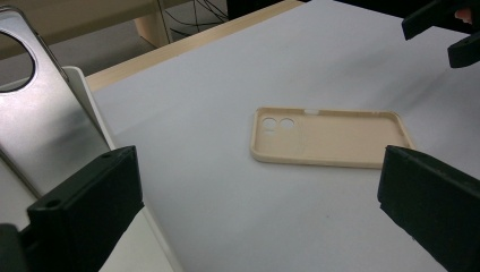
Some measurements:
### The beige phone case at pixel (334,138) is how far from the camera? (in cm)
Maybe 28.0 centimetres.

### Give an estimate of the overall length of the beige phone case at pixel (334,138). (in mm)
around 176 millimetres

